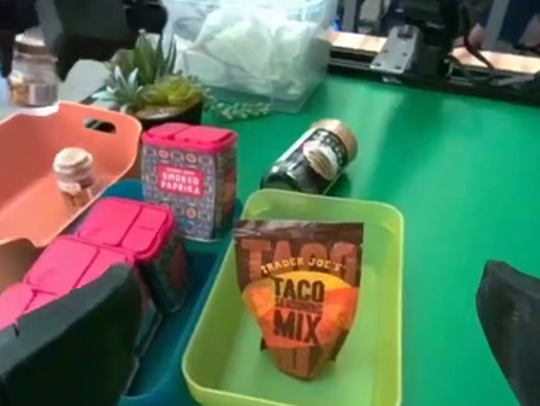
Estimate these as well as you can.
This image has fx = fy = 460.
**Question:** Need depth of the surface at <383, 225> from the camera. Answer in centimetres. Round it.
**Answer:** It's 38 centimetres away.

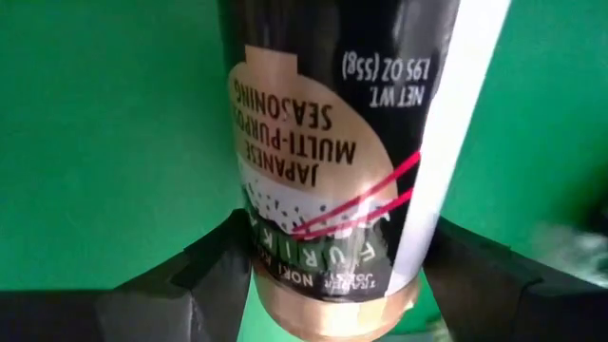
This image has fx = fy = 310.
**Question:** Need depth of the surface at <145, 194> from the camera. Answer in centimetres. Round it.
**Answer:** It's 13 centimetres away.

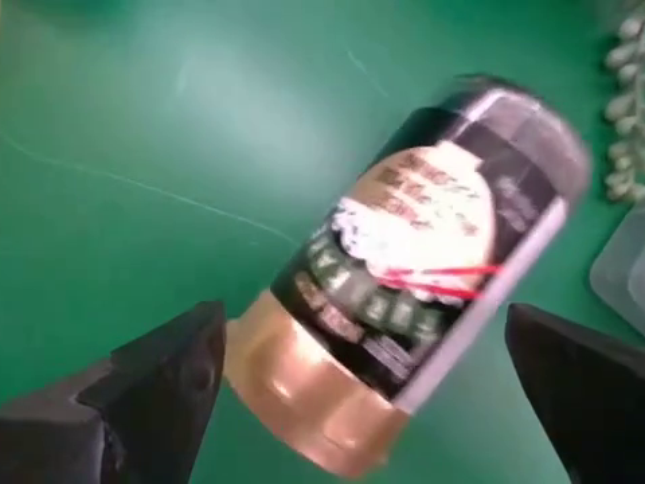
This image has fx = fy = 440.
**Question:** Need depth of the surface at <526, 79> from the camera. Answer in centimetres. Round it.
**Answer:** It's 17 centimetres away.

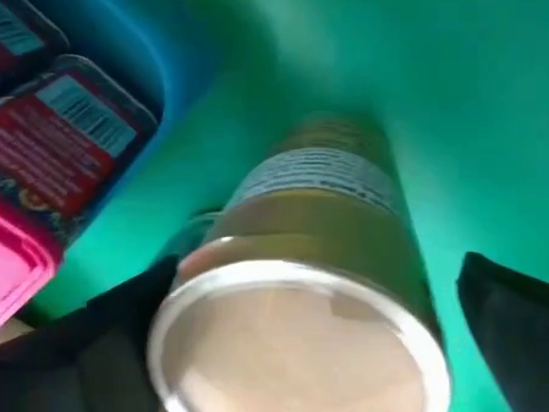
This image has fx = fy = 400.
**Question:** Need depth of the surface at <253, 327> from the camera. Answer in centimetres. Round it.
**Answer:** It's 7 centimetres away.

